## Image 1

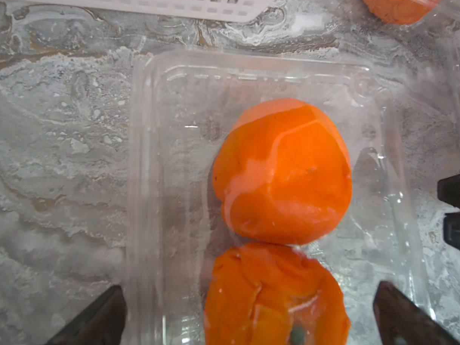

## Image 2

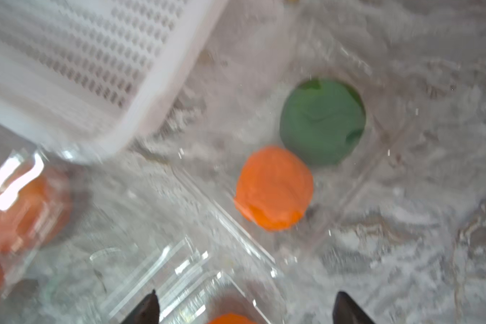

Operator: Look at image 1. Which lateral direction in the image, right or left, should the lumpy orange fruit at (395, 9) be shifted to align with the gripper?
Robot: left
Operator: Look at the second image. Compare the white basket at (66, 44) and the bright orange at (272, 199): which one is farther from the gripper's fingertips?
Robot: white basket
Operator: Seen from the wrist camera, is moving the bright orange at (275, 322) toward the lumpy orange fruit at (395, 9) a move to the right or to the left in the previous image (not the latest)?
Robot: right
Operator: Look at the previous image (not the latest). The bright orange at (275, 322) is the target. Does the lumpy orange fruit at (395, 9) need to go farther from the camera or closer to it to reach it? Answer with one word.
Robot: closer
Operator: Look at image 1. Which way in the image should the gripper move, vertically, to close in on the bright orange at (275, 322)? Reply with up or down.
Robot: down
